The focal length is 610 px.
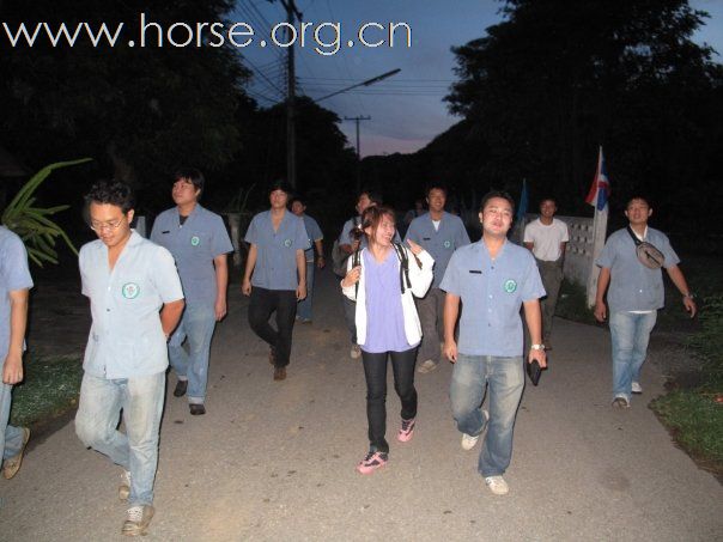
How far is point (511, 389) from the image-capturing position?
377cm

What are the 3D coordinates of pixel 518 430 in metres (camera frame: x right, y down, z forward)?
(1.28, 1.30, 4.99)

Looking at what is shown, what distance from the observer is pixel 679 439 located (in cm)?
475

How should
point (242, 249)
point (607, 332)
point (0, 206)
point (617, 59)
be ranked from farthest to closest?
1. point (617, 59)
2. point (242, 249)
3. point (0, 206)
4. point (607, 332)

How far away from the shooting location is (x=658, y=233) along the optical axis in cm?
547

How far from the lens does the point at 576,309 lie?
10820 mm

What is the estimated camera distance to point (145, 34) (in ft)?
55.8

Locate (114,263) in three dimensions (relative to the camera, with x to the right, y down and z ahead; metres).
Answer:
(-1.33, -0.04, 3.30)

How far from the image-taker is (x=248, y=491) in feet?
12.8

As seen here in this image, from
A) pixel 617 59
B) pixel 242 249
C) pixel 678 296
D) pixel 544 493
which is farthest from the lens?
pixel 617 59

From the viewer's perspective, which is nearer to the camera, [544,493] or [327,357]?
[544,493]

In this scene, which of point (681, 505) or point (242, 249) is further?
point (242, 249)

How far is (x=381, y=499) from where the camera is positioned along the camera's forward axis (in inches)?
149

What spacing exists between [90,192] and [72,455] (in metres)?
2.24

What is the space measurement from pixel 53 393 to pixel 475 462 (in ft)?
12.7

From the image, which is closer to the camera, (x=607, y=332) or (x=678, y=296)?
(x=607, y=332)

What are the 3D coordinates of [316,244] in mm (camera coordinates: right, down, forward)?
(-684, -401, 9336)

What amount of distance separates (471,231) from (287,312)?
1586 inches

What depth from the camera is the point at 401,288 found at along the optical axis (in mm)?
4160

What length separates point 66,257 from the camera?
2002cm

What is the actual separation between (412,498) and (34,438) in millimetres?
3035

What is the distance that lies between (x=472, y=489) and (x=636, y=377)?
2.74 meters

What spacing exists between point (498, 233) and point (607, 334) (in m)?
5.79
